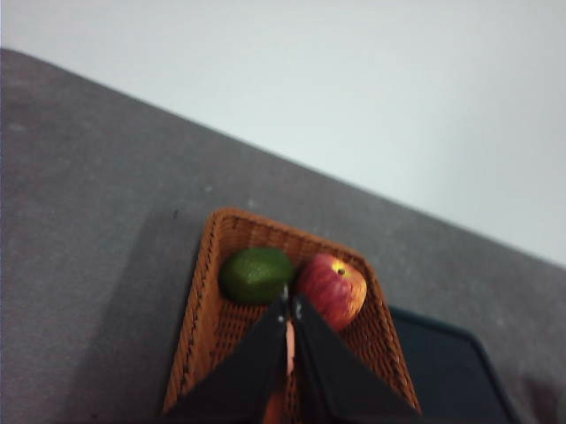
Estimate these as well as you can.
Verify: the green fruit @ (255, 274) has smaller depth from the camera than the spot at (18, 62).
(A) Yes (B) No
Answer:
(A)
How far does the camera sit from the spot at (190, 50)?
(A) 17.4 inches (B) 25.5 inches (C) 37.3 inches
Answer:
(B)
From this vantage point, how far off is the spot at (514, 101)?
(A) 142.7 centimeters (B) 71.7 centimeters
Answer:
(B)
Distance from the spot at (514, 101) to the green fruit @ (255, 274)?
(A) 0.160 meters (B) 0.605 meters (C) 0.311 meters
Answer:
(B)
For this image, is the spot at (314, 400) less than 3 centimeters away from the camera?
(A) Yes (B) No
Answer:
(B)
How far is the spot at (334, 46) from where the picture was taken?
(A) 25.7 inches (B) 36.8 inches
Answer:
(A)
